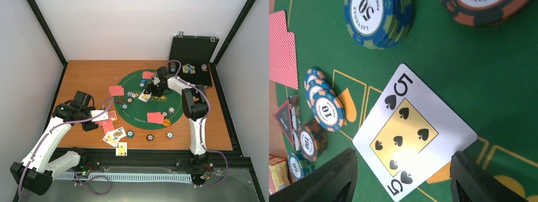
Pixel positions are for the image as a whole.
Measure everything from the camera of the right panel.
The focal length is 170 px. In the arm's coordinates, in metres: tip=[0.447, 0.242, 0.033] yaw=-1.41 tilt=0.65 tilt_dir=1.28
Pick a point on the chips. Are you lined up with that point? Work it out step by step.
Chips: at (378, 21)
Spot straight below the gripper: (419, 148)
Error right in the image ~ -0.016 m
Error up in the image ~ 0.077 m
Image right, in the arm's axes = (cos(yaw), sin(yaw)) = (cos(-1.41), sin(-1.41)) = (0.160, -0.987)
Image up, in the arm's axes = (-sin(yaw), cos(yaw)) = (0.987, 0.160)
Move = error right * image right + error up * image up = -0.016 * (0.160, -0.987) + 0.077 * (0.987, 0.160) = (0.073, 0.028) m
Target = tip + move = (0.447, 0.242) + (0.073, 0.028) = (0.520, 0.270) m
Length of the move = sqrt(0.073**2 + 0.028**2) = 0.078 m
Lined up (within 0.02 m)? 0.078 >= 0.02, so no
